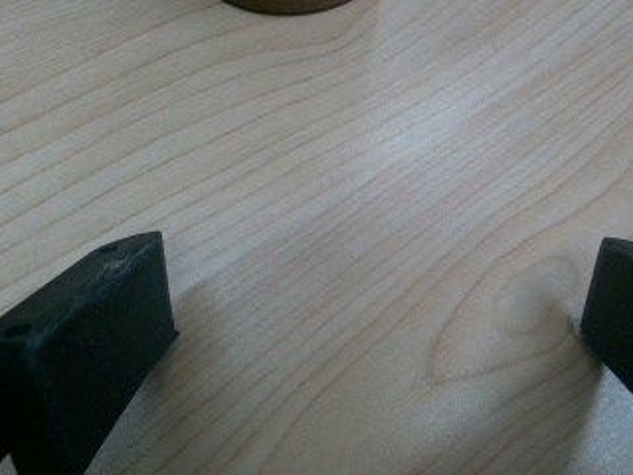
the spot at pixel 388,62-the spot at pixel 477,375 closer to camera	spot at pixel 477,375
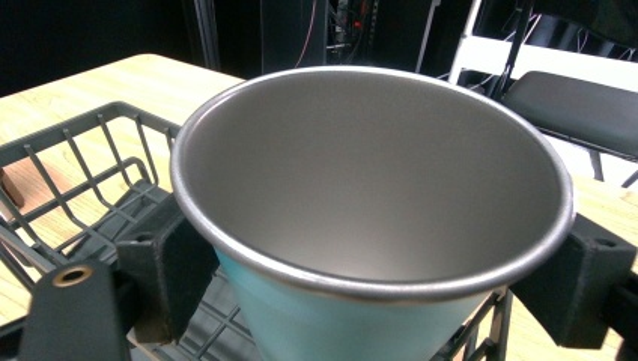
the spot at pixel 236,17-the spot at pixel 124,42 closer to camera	spot at pixel 124,42
